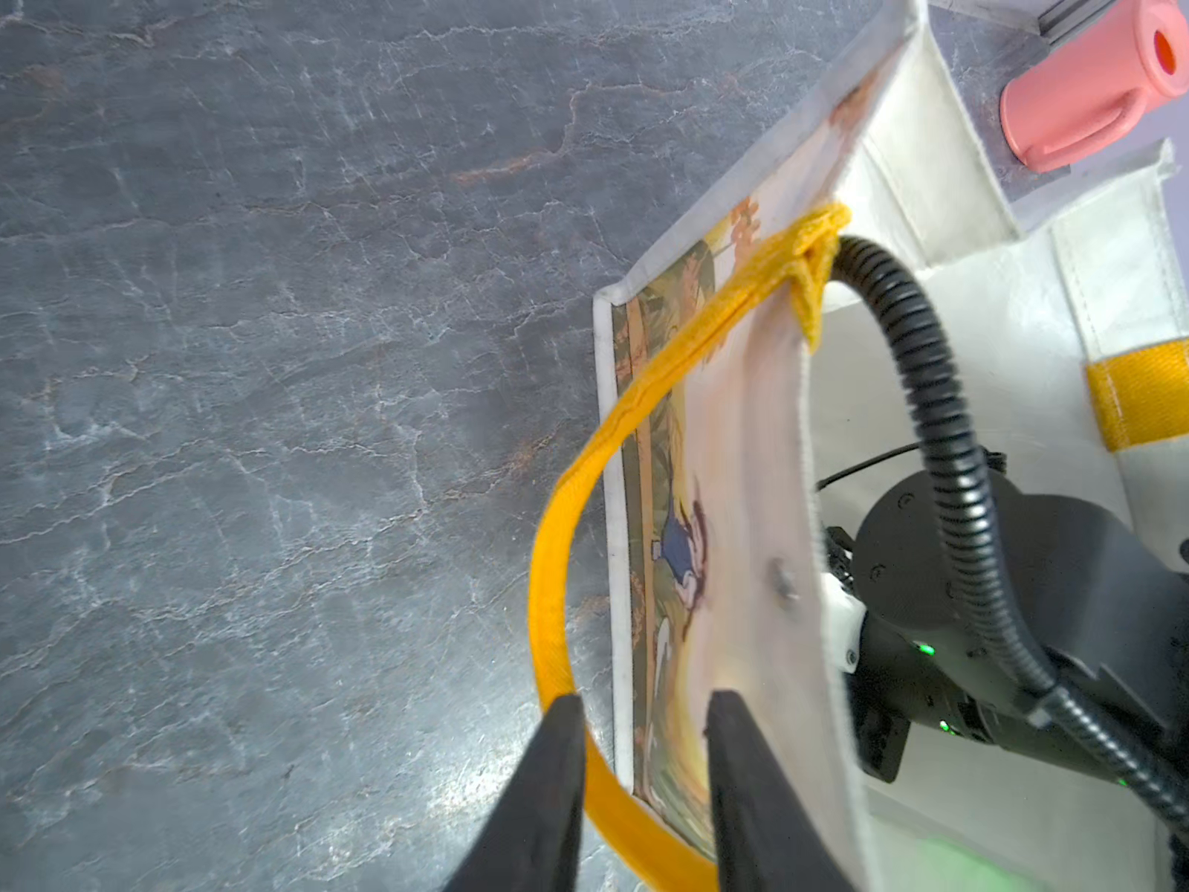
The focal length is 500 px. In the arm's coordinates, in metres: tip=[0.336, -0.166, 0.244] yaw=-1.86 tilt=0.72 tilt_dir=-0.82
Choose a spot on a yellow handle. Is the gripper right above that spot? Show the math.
Yellow handle: at (677, 859)
Where the gripper would land: (635, 723)
Error right in the picture: about 0.009 m
Error up in the picture: about -0.024 m
Picture right, in the arm's axes = (cos(yaw), sin(yaw)) = (cos(-1.86), sin(-1.86)) = (-0.285, -0.958)
Picture up, in the arm's axes = (-sin(yaw), cos(yaw)) = (0.958, -0.285)
Move = error right * picture right + error up * picture up = 0.009 * (-0.285, -0.958) + (-0.024) * (0.958, -0.285) = (-0.026, -0.002) m
Target = tip + move = (0.336, -0.166) + (-0.026, -0.002) = (0.310, -0.168) m
Length of the move = sqrt((-0.026)^2 + (-0.002)^2) = 0.026 m
Lined up (within 0.02 m)? 0.026 >= 0.02, so no
